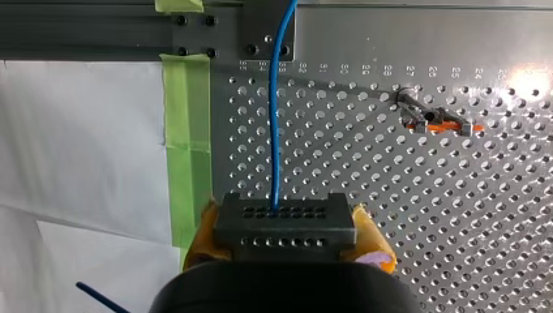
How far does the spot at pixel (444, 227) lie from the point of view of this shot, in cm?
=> 40.4 centimetres
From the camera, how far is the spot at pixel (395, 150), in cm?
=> 38.7 centimetres
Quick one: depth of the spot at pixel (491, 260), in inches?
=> 16.0 inches
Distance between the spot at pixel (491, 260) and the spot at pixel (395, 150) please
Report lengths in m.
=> 0.153 metres
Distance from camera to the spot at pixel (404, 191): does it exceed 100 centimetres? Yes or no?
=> no
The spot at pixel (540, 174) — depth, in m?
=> 0.370 metres
